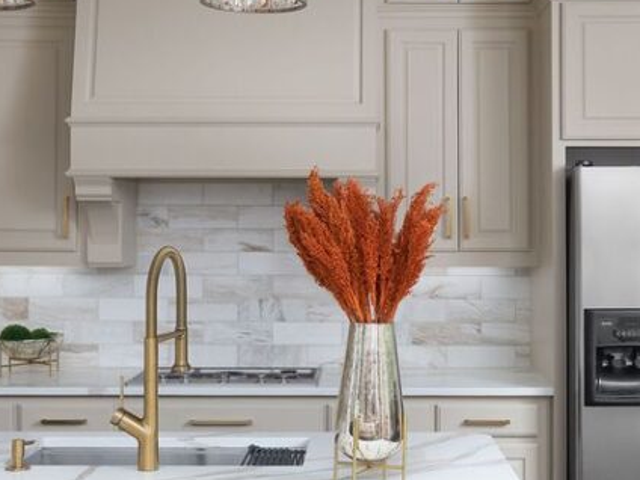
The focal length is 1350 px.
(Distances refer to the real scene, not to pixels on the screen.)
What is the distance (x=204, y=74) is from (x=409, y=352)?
136 cm

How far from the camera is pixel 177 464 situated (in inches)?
123

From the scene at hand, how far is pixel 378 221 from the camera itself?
2639mm

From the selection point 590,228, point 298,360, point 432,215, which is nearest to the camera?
point 432,215

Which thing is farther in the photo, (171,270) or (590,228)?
(171,270)

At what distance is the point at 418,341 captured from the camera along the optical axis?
17.7ft

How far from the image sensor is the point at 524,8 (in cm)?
510

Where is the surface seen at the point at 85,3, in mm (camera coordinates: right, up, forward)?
(-846, 848, 5015)

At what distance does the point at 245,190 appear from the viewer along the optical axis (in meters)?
5.38

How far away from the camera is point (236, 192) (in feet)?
17.7

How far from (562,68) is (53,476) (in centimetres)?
267

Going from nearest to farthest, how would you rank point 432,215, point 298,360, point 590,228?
point 432,215 < point 590,228 < point 298,360

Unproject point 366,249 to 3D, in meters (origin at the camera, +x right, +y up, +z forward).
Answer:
(0.09, -0.02, 2.62)

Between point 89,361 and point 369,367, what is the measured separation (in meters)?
2.91

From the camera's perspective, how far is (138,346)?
541cm

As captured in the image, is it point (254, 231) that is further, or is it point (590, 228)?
point (254, 231)

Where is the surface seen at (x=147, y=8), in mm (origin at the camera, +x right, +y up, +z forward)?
(-621, 830, 4992)

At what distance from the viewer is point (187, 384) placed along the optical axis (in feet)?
15.7

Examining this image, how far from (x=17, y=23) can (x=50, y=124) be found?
0.39m

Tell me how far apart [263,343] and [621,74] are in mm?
1732

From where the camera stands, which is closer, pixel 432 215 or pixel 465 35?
pixel 432 215

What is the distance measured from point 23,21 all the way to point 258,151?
40.8 inches

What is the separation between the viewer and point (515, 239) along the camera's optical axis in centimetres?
505
